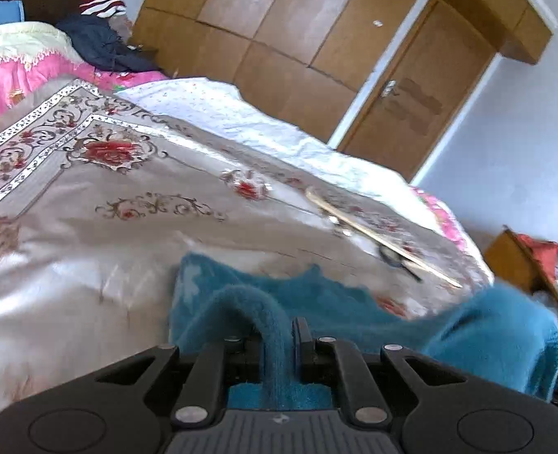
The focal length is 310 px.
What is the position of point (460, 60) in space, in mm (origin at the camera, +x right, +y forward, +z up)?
(1746, 2279, 1668)

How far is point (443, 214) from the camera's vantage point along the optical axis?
1.237 metres

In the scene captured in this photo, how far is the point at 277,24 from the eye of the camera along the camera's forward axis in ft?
5.694

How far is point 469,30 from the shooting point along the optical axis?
6.846 feet

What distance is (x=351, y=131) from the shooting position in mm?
2723

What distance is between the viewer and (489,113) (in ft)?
7.507

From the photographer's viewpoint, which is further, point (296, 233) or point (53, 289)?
point (296, 233)

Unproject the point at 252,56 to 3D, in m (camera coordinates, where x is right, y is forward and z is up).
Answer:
(-0.180, 1.862, 1.170)

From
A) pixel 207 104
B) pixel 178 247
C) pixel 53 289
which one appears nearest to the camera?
pixel 53 289

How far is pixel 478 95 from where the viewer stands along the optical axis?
2463 millimetres

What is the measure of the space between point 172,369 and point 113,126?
1.955ft

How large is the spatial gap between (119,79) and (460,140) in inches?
116.76

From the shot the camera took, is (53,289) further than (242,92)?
No

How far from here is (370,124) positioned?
2.691m

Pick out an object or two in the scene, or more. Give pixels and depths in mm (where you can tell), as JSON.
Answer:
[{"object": "long wooden stick", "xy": [381, 239], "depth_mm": 699}, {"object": "fuzzy teal sweater", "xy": [344, 317], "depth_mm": 386}, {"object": "raised teal bulge", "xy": [500, 333]}, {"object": "floral bedspread", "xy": [73, 222], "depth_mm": 310}]

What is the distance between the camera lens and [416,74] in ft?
7.859

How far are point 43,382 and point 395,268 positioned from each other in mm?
658

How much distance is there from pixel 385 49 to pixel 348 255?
76.67 inches
